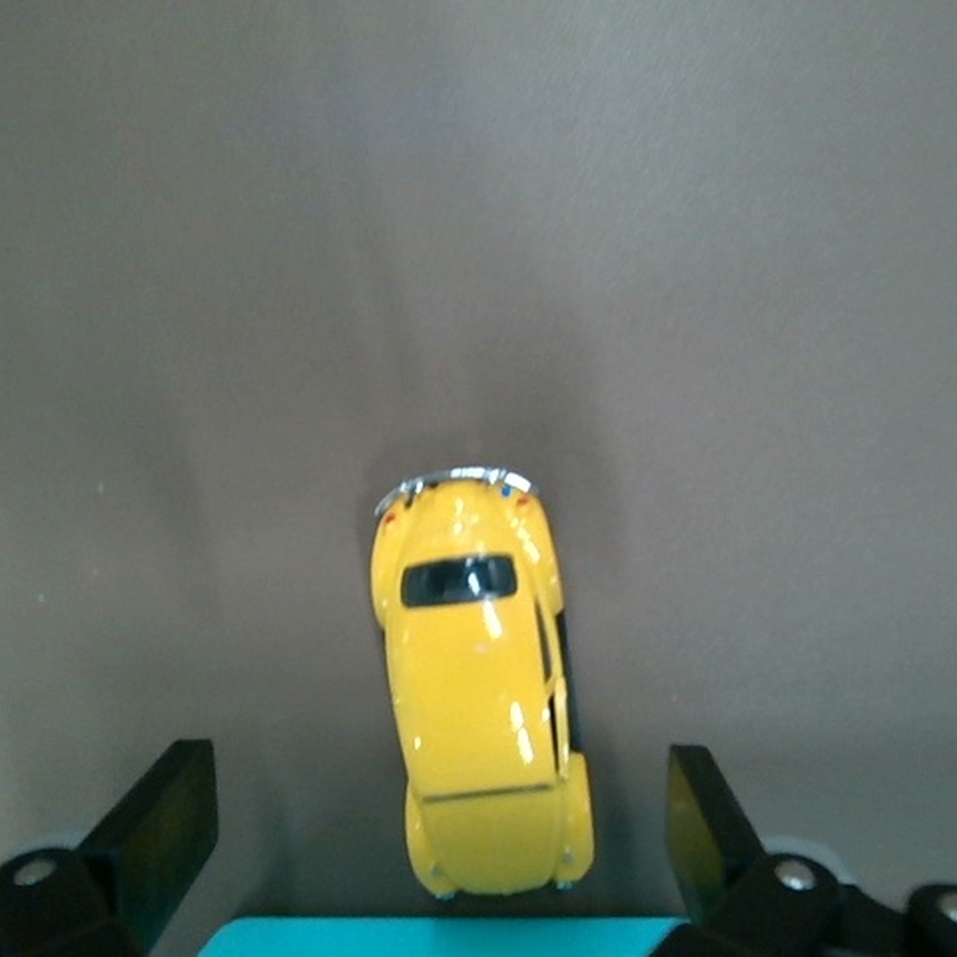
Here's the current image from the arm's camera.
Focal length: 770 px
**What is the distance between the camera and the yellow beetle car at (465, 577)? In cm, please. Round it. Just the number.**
18

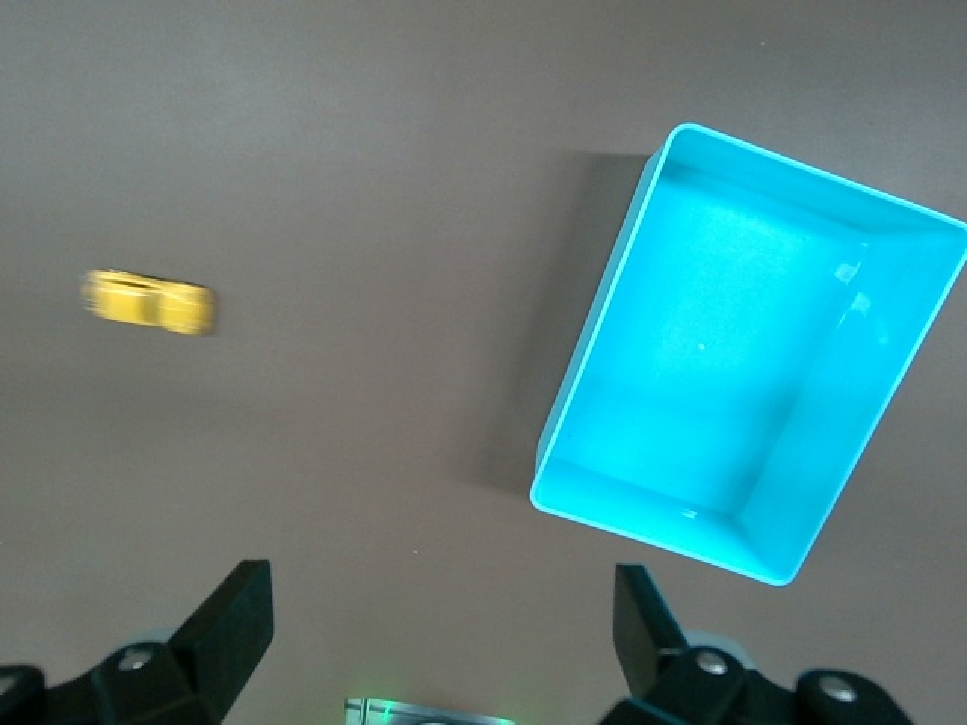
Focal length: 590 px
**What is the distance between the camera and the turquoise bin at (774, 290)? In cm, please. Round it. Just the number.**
54

